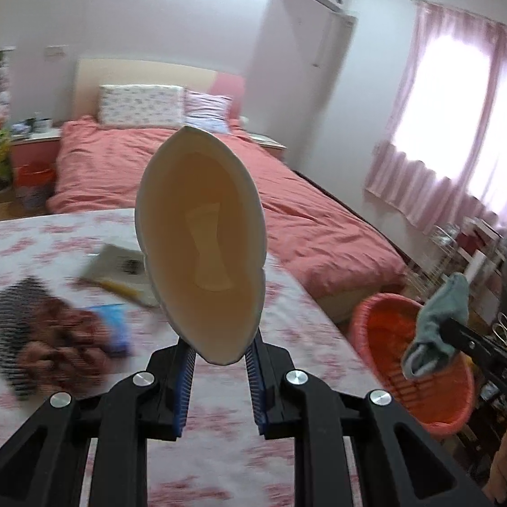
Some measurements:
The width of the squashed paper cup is 0.043 m.
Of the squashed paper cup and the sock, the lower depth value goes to the squashed paper cup.
